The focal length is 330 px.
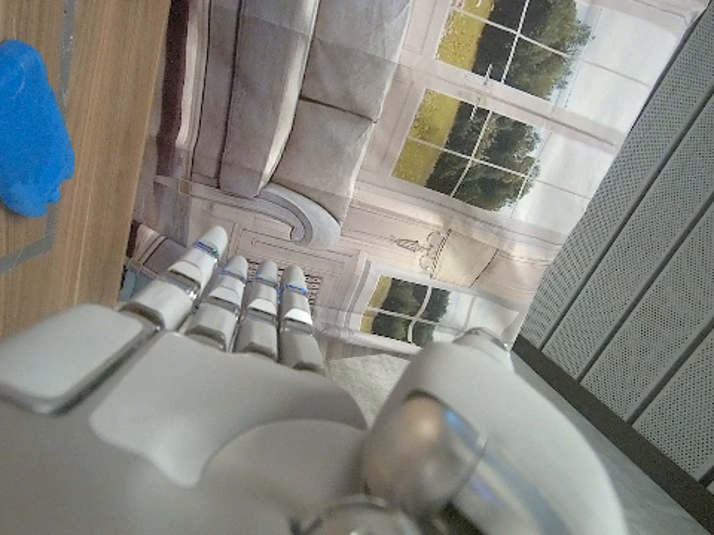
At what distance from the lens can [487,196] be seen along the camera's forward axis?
0.698m

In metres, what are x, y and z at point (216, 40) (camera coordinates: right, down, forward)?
(-0.243, -0.359, 0.553)

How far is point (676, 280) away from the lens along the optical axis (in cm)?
120.1

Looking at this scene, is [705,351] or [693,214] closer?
[705,351]

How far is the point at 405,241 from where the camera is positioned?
73.8cm

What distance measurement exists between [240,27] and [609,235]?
1.489 m

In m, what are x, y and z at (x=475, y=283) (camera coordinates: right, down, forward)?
(0.266, 0.035, 0.802)

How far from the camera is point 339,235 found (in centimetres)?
69.5

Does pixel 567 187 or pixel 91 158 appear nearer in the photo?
pixel 91 158

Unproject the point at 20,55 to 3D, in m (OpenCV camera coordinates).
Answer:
(-0.270, -0.157, 0.238)

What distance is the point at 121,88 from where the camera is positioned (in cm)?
43.7

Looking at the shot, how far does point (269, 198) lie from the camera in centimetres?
64.7

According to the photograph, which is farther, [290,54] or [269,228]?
[269,228]

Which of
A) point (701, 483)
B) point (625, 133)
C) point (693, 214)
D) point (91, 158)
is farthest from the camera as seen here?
point (693, 214)

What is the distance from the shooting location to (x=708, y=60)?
134.3 centimetres

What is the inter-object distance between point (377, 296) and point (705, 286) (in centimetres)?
106.8

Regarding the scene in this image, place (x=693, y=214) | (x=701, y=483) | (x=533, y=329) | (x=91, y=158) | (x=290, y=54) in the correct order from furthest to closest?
(x=533, y=329) → (x=693, y=214) → (x=701, y=483) → (x=290, y=54) → (x=91, y=158)

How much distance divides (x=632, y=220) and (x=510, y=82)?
1.064 meters

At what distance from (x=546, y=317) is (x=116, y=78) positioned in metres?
1.671

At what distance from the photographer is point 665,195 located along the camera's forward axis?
1318 mm

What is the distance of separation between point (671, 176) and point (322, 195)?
4.408ft

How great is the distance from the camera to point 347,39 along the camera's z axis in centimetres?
56.6

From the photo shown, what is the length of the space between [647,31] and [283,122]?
65.4cm
